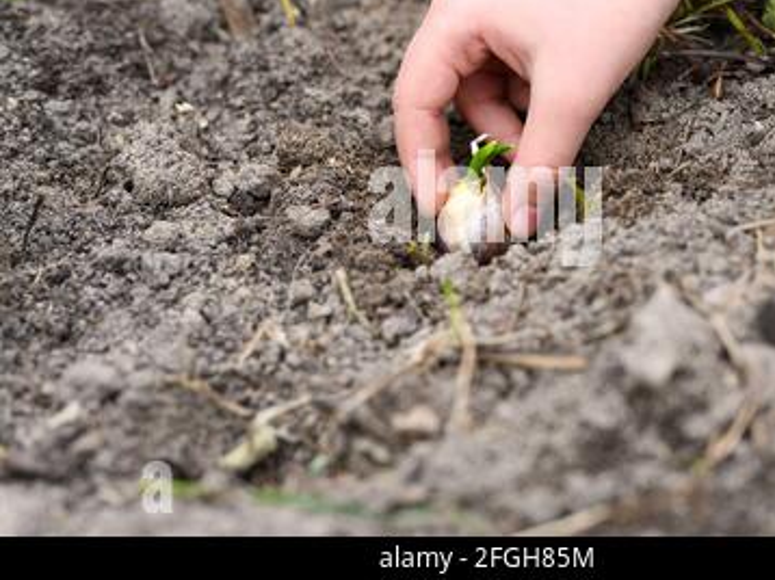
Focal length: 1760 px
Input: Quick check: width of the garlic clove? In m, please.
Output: 0.022 meters
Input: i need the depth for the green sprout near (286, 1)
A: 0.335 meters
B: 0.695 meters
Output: B
